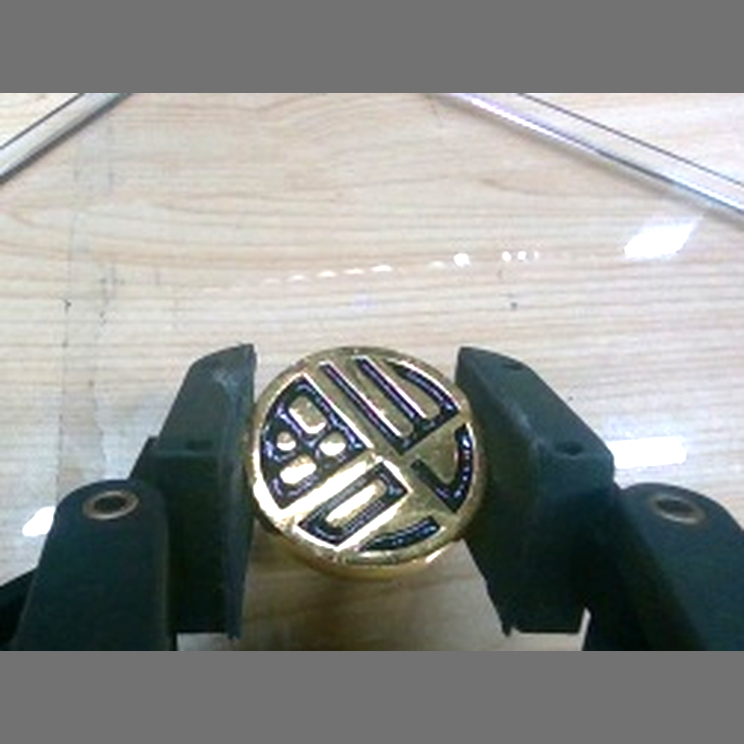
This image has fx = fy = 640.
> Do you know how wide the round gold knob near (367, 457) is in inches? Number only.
1.1
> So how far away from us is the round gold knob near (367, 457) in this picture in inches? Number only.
2.9
